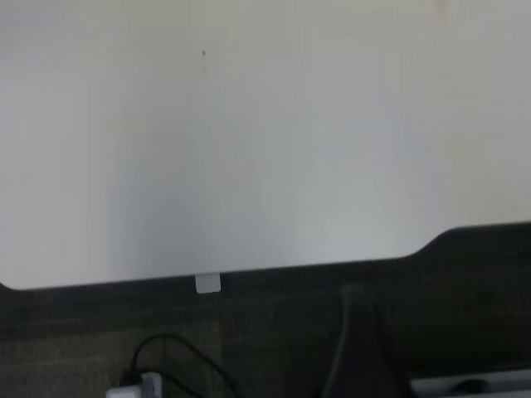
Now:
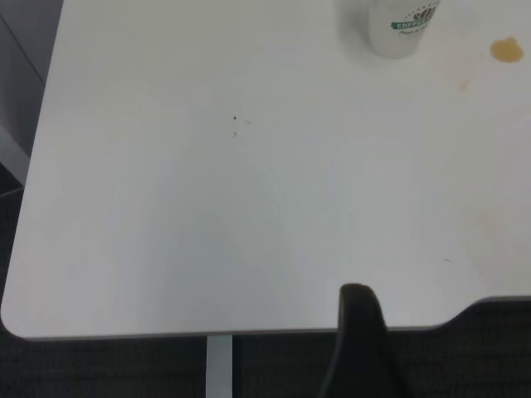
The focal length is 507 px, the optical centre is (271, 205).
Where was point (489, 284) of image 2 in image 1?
[457, 215]
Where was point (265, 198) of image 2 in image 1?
[240, 138]
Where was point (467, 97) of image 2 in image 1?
[446, 13]
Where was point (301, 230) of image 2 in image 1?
[278, 171]
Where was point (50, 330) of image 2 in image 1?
[44, 282]
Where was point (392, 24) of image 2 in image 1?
out of view
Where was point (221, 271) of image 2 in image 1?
[203, 216]
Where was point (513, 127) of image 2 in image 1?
[492, 46]
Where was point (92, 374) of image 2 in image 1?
hidden
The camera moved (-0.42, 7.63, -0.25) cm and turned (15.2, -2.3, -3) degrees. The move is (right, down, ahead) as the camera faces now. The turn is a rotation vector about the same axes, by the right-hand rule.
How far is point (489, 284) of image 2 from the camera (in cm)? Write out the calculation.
In image 1: (457, 215)
Lens distortion: small
With the camera's turn undone = (457, 215) rotated by (-15.2, 2.3, 3) degrees = (485, 366)
Shift in y = 366 − 284 = 82 px
Pixels from centre = 366 − 205 = 161 px
Depth = (focal length × move down − pixels from centre × move ahead) / shift = (507 × 7.63 − 161 × (-0.25)) / 82 = (3868.41 − (-40.25)) / 82 = 3908.66 / 82 = 47.7 cm
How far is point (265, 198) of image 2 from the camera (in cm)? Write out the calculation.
In image 1: (240, 138)
Lens distortion: small
With the camera's turn undone = (240, 138) rotated by (-15.2, 2.3, 3) degrees = (261, 272)
Shift in y = 272 − 198 = 74 px
Pixels from centre = 272 − 205 = 67 px
Depth = (focal length × move down − pixels from centre × move ahead) / shift = (507 × 7.63 − 67 × (-0.25)) / 74 = (3868.41 − (-16.75)) / 74 = 3885.16 / 74 = 52.5 cm
